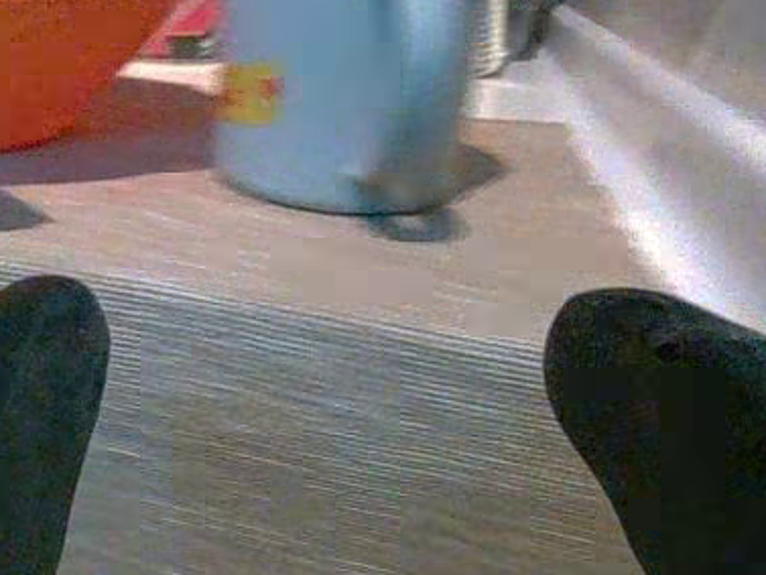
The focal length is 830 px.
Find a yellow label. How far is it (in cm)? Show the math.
Pixel: (254, 86)
Edges: (251, 64), (251, 122)
Span in the image = 122 - 64 = 58 px
Actual span ≈ 1.6 cm
Distance from the camera = focal length × actual span / span in the image = 830 × 1.6 / 58 = 22.9 cm
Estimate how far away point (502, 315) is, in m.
0.180
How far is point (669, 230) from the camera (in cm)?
22.7
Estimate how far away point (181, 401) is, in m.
0.187
